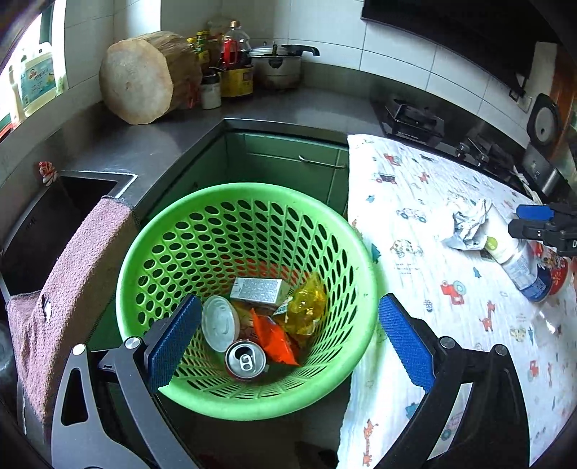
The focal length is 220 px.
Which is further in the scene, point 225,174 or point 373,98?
point 373,98

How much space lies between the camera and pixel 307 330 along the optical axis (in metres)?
0.282

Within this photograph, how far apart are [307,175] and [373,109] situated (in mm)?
394

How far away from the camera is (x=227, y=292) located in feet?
1.333

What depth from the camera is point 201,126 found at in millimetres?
485

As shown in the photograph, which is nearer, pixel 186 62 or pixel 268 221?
pixel 268 221

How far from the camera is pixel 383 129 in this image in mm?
556

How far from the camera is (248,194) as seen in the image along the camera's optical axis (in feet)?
0.952

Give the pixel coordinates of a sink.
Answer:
(47,220)

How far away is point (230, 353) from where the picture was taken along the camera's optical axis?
0.866 feet

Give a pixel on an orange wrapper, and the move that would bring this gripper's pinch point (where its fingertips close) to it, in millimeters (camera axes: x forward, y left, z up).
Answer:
(276, 341), offset (142, 19, -110)

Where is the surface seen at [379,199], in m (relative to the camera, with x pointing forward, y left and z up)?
(0.312, -0.132, 0.050)

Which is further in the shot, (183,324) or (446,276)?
(446,276)

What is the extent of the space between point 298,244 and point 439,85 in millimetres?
1036

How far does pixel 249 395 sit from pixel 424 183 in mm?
426

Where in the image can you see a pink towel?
[76,289]

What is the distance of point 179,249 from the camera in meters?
0.278

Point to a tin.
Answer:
(220,323)

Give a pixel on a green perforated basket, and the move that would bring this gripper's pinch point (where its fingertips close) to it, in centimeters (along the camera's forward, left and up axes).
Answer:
(245, 400), offset (0.5, 3.5, -9.6)

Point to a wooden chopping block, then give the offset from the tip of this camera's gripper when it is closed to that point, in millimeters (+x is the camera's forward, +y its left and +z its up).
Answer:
(144, 79), offset (261, 391, 445)

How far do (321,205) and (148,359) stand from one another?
241mm

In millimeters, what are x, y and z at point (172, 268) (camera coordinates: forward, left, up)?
(274, 164, -49)

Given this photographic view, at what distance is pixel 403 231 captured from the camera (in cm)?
27.0
